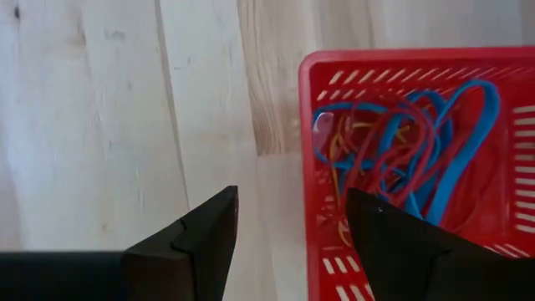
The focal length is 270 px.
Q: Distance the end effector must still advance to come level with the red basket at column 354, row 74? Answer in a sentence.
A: Along the gripper's pointing direction, the red basket at column 354, row 74 lies ahead of the fingertips by 0.031m.
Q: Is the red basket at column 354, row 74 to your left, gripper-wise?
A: no
